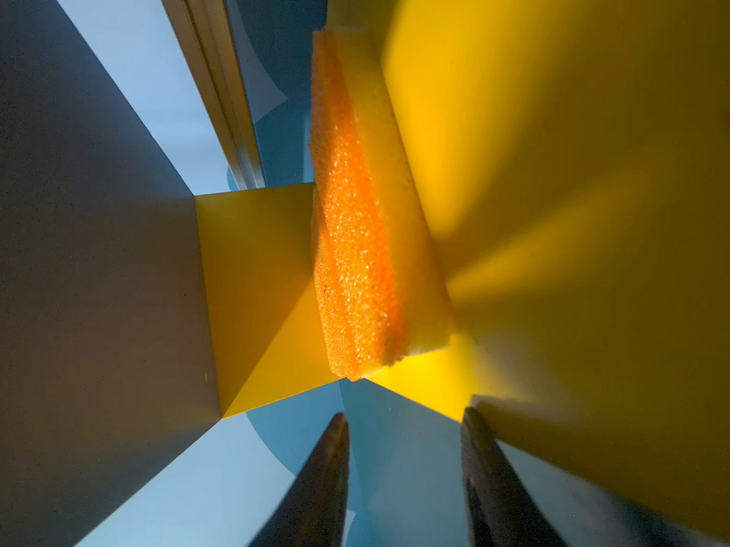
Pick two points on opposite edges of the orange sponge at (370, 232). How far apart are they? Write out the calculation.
Real span ≈ 10.5 cm
Edge pixels: (334, 30), (394, 361)
Apparent span = √((394 - 334)² + (361 - 30)²) = 336 px
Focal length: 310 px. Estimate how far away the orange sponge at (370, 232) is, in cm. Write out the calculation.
Distance from the camera = focal length · real span / apparent span = 310 · 10.5 / 336 = 9.7 cm
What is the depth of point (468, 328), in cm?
9.3
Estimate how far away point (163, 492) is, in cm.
56.2
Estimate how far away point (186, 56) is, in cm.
18.3
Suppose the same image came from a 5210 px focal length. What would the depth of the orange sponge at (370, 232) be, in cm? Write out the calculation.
Distance from the camera = focal length · real span / apparent span = 5210 · 10.5 / 336 = 162.8 cm
